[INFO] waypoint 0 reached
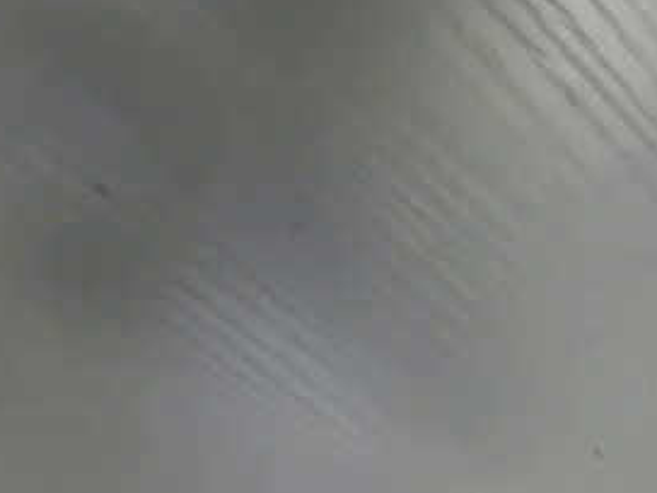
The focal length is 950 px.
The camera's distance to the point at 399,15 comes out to 18.4 cm.
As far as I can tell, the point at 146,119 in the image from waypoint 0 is 19.1 cm from the camera.
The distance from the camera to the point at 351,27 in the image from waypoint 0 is 18.4 cm.
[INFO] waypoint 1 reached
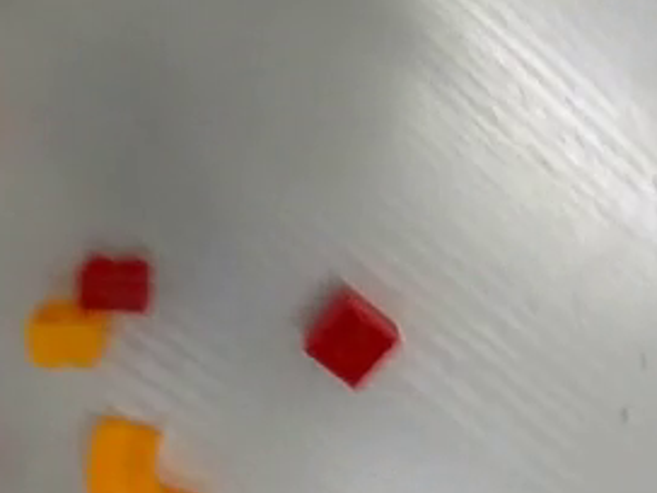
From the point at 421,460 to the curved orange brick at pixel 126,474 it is 7.4 cm.
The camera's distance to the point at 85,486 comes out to 23.7 cm.
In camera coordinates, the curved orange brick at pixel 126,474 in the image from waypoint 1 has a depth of 23.0 cm.
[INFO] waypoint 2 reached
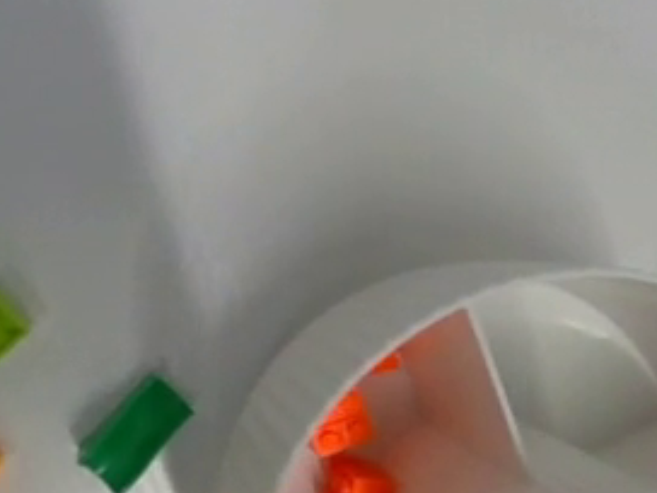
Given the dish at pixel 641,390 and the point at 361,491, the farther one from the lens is the dish at pixel 641,390.
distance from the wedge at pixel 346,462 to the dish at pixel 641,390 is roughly 9.7 cm
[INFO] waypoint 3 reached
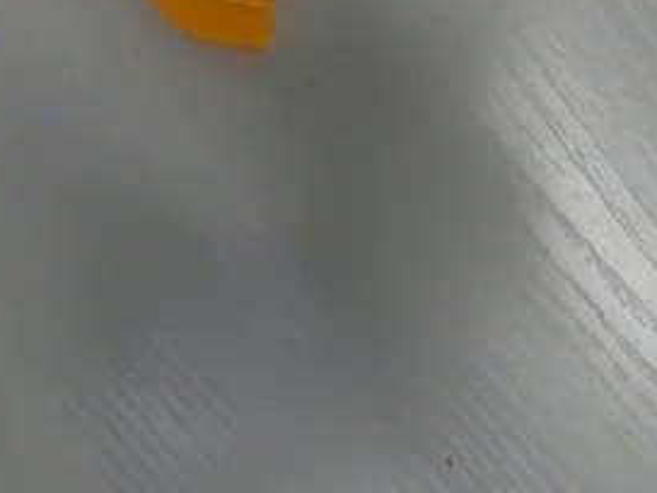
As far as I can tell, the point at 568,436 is 22.6 cm from the camera.
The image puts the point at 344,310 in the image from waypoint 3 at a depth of 22.6 cm.
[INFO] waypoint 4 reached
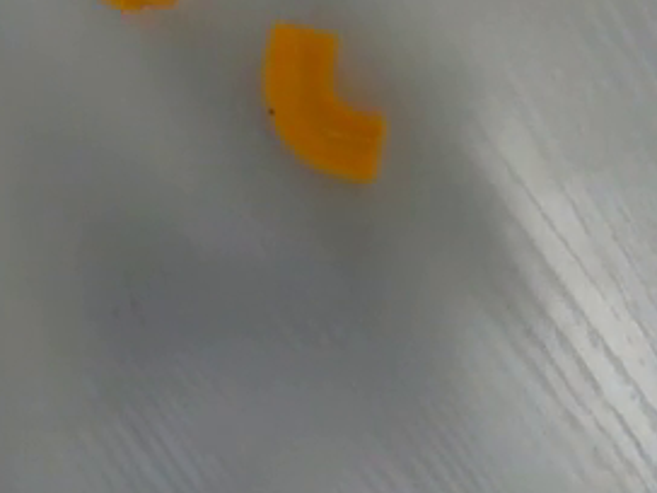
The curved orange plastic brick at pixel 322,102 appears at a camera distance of 23.7 cm.
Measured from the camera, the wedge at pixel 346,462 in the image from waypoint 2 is 24.8 cm away.
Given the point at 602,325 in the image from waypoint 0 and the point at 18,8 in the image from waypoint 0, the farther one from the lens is the point at 602,325 in the image from waypoint 0.
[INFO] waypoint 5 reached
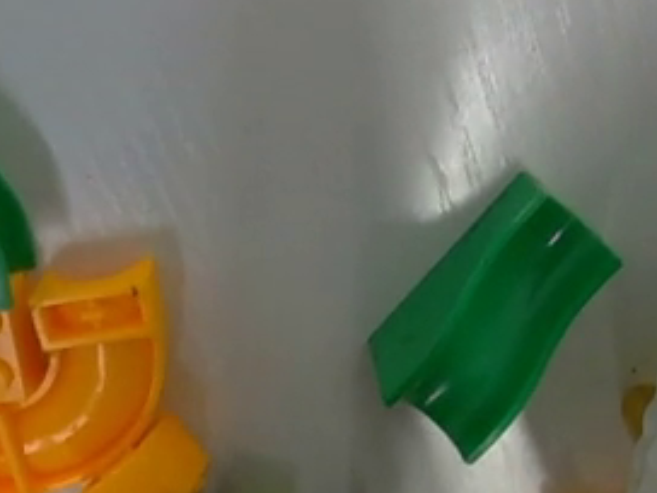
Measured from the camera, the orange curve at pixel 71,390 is 12.9 cm away.
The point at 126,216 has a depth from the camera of 12.8 cm.
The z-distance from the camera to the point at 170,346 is 13.5 cm.
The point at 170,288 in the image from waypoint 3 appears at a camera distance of 22.9 cm.
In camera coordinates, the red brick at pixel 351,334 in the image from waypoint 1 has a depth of 21.7 cm.
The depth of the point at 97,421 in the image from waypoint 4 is 25.4 cm.
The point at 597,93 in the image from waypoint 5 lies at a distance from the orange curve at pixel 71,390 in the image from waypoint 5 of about 8.0 cm.
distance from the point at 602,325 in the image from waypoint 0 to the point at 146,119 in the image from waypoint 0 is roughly 10.6 cm
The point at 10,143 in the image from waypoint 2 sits 26.2 cm from the camera.
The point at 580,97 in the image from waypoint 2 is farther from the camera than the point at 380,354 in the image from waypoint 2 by 11.2 cm.
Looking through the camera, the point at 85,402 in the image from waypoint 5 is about 12.9 cm away.
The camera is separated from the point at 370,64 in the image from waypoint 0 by 18.7 cm.
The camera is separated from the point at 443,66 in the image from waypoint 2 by 29.1 cm.
